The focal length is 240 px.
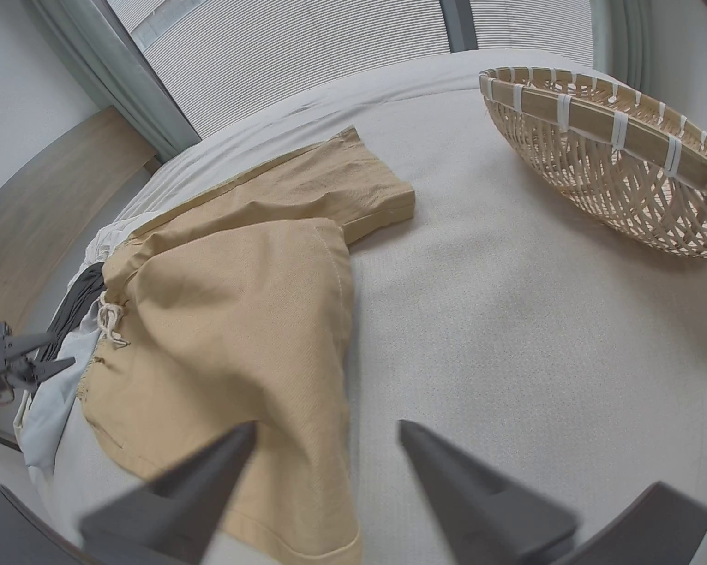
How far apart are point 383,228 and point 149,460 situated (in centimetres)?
27.0

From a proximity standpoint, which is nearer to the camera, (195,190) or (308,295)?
(308,295)

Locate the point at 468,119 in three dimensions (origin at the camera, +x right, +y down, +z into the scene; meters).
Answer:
(0.155, -0.215, 0.271)

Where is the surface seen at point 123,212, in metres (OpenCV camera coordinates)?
(-0.902, -0.300, 0.681)

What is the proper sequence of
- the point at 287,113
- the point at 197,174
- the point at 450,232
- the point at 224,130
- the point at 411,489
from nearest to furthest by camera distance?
the point at 411,489 → the point at 450,232 → the point at 197,174 → the point at 287,113 → the point at 224,130

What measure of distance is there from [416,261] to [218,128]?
1.397 meters

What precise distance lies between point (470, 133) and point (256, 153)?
0.372m

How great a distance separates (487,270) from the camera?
0.136m

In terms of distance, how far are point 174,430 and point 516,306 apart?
24.9 cm

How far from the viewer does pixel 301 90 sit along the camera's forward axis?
3.057 feet

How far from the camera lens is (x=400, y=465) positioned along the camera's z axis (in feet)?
0.307

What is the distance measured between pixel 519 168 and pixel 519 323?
0.155m

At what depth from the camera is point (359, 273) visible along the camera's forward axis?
16.9 cm

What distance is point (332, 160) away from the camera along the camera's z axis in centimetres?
28.4

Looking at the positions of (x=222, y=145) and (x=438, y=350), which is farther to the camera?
(x=222, y=145)

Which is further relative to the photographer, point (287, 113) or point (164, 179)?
point (164, 179)

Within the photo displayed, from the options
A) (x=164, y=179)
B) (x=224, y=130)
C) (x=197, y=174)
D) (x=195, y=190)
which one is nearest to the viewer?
(x=195, y=190)

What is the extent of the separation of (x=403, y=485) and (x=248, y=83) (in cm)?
140.7

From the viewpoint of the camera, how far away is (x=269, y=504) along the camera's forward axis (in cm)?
9.0

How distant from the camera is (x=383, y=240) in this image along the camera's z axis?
0.179 meters

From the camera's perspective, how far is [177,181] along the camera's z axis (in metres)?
0.554

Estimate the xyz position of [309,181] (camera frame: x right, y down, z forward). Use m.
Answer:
(-0.045, -0.110, 0.245)

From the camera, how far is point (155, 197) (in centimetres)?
56.9
